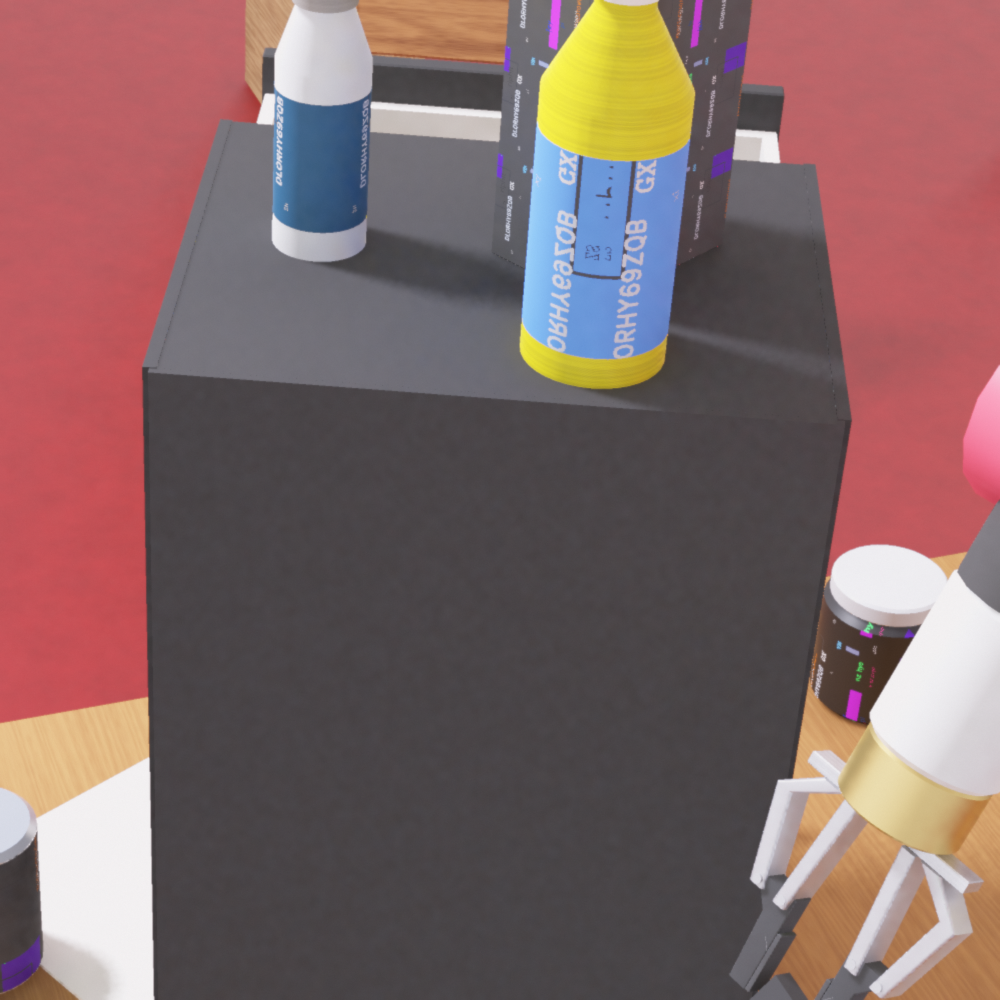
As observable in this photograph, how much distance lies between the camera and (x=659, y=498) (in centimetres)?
111.7

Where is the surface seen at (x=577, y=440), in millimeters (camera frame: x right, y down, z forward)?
(34, -26, 1102)

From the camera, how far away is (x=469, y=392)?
109.5 centimetres

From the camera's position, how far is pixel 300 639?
1.168 m

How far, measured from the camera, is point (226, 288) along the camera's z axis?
115.8cm

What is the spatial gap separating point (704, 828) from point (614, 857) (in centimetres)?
4.7

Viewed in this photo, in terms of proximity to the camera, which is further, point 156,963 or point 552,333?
point 156,963

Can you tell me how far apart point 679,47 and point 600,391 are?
0.161 meters

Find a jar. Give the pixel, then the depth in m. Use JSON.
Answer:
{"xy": [869, 624], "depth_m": 1.743}

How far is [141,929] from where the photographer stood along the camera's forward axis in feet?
5.147

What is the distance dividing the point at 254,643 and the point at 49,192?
309.7 centimetres

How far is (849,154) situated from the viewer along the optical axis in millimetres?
4462

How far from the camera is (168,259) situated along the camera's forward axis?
3.984m

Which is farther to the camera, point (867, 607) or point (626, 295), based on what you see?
point (867, 607)

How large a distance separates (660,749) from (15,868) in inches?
18.06

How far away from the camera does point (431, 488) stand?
111.9 cm

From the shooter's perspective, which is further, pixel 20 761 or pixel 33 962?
pixel 20 761

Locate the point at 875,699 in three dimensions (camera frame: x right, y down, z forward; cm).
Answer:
(26.3, 14.0, 177.0)
